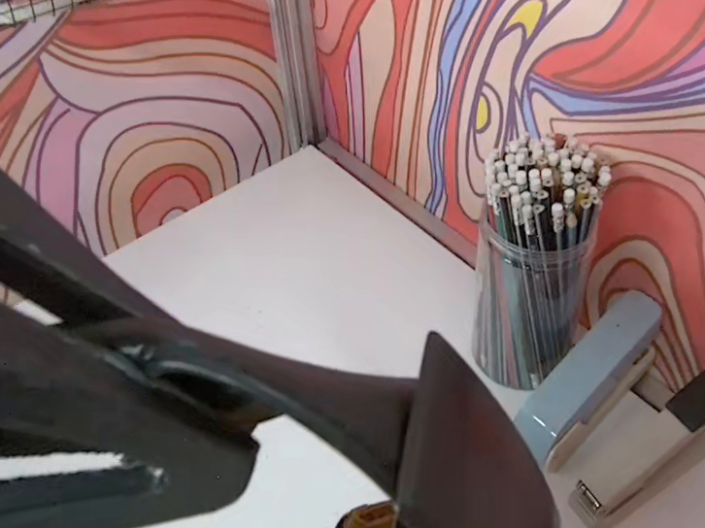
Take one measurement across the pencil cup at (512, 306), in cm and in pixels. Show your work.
Physical size ≈ 7.4 cm
Edge pixels: (477, 301), (573, 317)
Size in the image = √((573 − 477)² + (317 − 301)²) = 97 px
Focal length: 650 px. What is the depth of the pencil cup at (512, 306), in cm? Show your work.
Depth = focal length × physical size / size in the image = 650 × 7.4 / 97 = 49.6 cm
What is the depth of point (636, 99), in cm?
47.4
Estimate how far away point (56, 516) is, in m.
0.12
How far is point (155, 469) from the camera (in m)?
0.12
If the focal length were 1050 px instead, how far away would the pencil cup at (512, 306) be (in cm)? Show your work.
Depth = focal length × physical size / size in the image = 1050 × 7.4 / 97 = 80.1 cm
